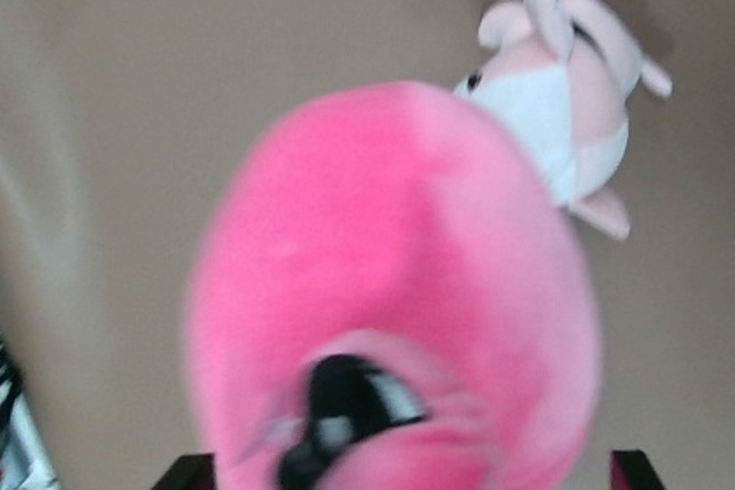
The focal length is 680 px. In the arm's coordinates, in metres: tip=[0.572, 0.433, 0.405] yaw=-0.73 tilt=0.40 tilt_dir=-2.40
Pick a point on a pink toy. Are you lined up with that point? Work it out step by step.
Pink toy: pixel (393, 335)
Spot straight below the gripper: (414, 455)
Gap right in the picture ≈ -0.007 m
Gap up in the picture ≈ 0.014 m
Picture right, in the arm's axes = (cos(yaw), sin(yaw)) = (cos(-0.73), sin(-0.73)) = (0.745, -0.667)
Picture up, in the arm's axes = (-sin(yaw), cos(yaw)) = (0.667, 0.745)
Move = gap right * picture right + gap up * picture up = -0.007 * (0.745, -0.667) + 0.014 * (0.667, 0.745) = (0.004, 0.015) m
Target = tip + move = (0.572, 0.433) + (0.004, 0.015) = (0.576, 0.448) m
Distance to move = sqrt(0.004^2 + 0.015^2) = 0.016 m
Lined up (within 0.02 m)? 0.016 < 0.02, so yes
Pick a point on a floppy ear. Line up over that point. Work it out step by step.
Floppy ear: pixel (552, 23)
Spot straight below the gripper: (414, 455)
Gap right in the picture ≈ 0.057 m
Gap up in the picture ≈ 0.041 m
Picture right, in the arm's axes = (cos(yaw), sin(yaw)) = (cos(-0.73), sin(-0.73)) = (0.745, -0.667)
Picture up, in the arm's axes = (-sin(yaw), cos(yaw)) = (0.667, 0.745)
Move = gap right * picture right + gap up * picture up = 0.057 * (0.745, -0.667) + 0.041 * (0.667, 0.745) = (0.070, -0.007) m
Target = tip + move = (0.572, 0.433) + (0.070, -0.007) = (0.642, 0.426) m
Distance to move = sqrt(0.070^2 + (-0.007)^2) = 0.070 m
Lined up before the move (within 0.02 m)? 0.070 >= 0.02, so no
